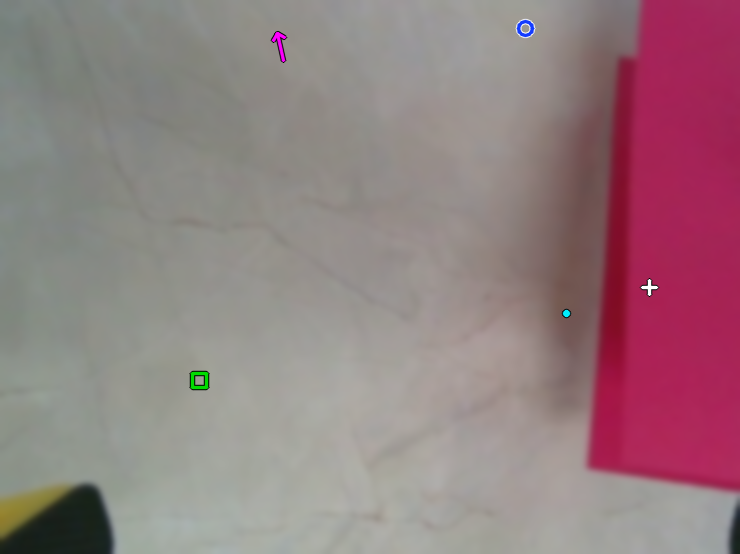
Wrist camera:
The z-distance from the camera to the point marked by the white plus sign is 8.4 inches.
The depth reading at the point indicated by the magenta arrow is 8.0 inches.
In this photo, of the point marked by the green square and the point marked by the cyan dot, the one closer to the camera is the point marked by the green square.
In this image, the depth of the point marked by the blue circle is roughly 10.3 inches.
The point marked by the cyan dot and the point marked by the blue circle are 4.7 inches apart.
